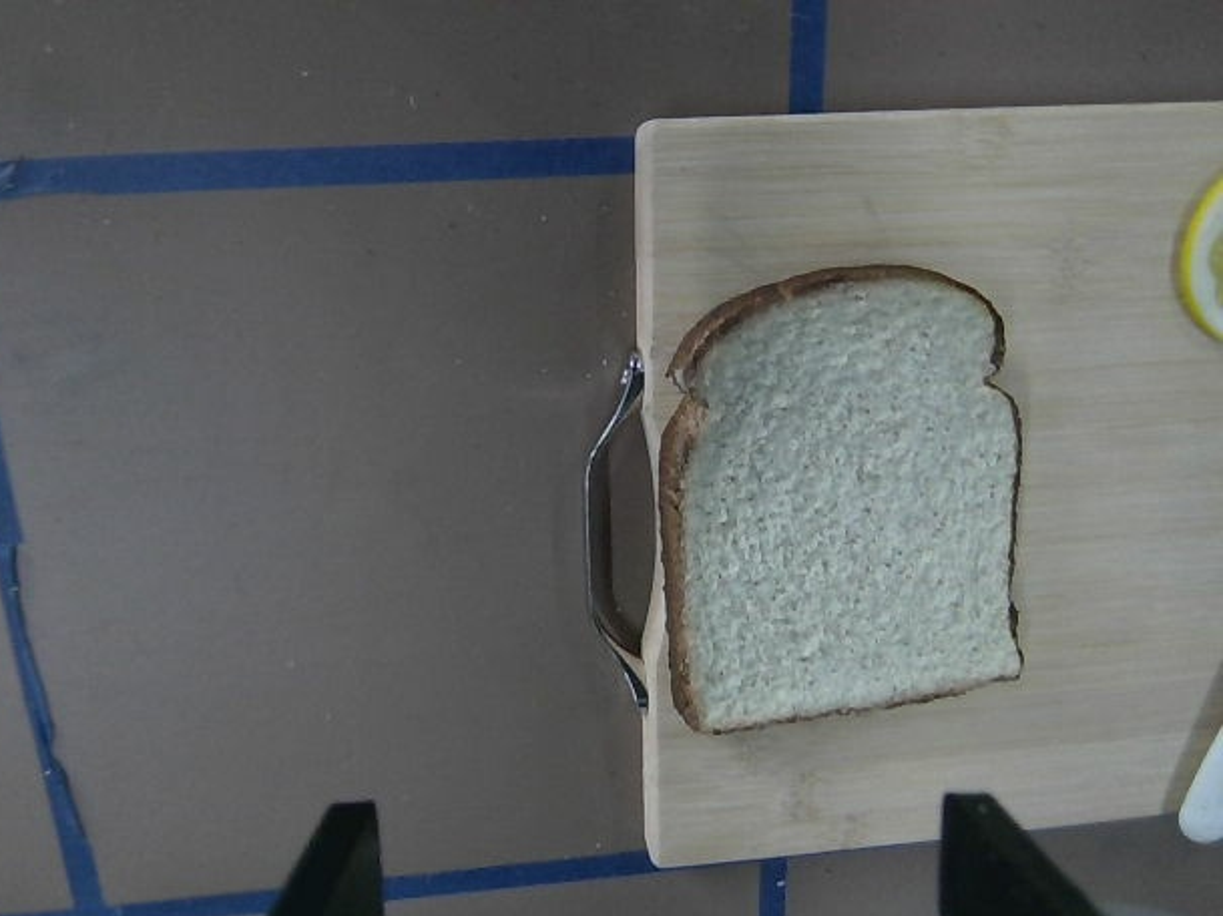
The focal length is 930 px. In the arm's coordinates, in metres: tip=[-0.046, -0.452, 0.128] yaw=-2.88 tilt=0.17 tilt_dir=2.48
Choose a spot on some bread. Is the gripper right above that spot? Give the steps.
Bread: pixel (842, 442)
Where the gripper would land: (575, 557)
Offset right in the image ≈ 0.075 m
Offset up in the image ≈ 0.040 m
Image right, in the arm's axes = (cos(yaw), sin(yaw)) = (cos(-2.88), sin(-2.88)) = (-0.966, -0.259)
Image up, in the arm's axes = (-sin(yaw), cos(yaw)) = (0.259, -0.966)
Move = offset right · image right + offset up · image up = 0.075 · (-0.966, -0.259) + 0.040 · (0.259, -0.966) = (-0.062, -0.058) m
Goal = tip + move = (-0.046, -0.452) + (-0.062, -0.058) = (-0.108, -0.510) m
Distance to move = √((-0.062)² + (-0.058)²) = 0.085 m
Lined up (within 0.02 m)? 0.085 ≥ 0.02, so no
